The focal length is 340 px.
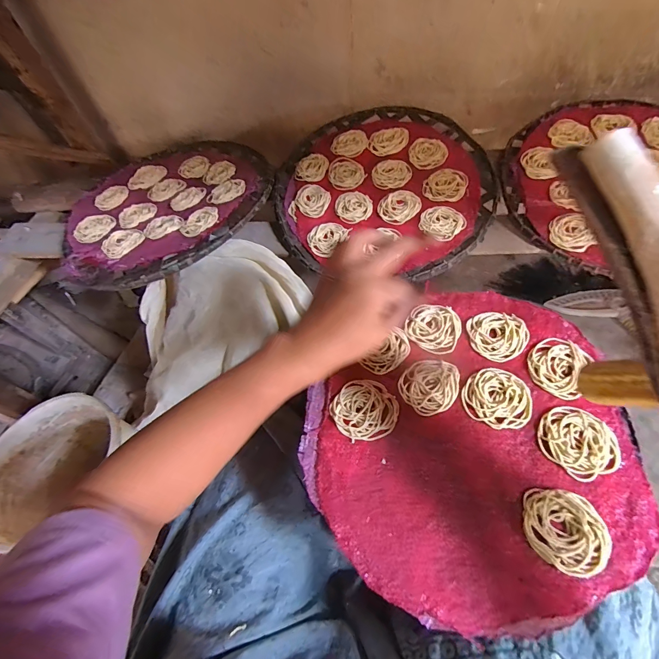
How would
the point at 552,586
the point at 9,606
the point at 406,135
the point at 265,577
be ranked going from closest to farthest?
the point at 9,606 < the point at 552,586 < the point at 265,577 < the point at 406,135

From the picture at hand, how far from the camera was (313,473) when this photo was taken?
356 millimetres

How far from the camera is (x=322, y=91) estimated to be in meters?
0.824

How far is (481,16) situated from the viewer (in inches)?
26.73

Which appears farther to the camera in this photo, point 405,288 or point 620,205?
point 405,288

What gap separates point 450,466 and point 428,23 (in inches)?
33.32

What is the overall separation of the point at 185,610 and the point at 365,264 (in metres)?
0.443

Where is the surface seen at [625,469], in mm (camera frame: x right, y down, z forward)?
(279, 132, 324)

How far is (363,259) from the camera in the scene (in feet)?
0.983

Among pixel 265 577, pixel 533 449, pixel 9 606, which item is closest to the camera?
pixel 9 606

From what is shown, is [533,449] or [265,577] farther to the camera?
[265,577]

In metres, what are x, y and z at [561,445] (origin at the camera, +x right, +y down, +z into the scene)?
(0.231, 0.116, 0.342)

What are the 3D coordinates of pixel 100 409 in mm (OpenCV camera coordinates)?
(-442, 155, 664)

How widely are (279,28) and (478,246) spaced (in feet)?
2.106

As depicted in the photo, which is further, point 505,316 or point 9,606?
point 505,316

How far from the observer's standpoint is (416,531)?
31.5cm

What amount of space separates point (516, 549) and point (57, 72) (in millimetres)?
1302

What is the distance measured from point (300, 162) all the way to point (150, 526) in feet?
2.098

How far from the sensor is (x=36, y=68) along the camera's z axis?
2.600ft

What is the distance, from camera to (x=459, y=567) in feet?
0.974

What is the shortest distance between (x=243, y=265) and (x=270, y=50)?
0.582 metres

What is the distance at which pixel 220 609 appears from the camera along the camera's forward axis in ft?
1.272

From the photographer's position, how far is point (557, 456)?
1.111 ft
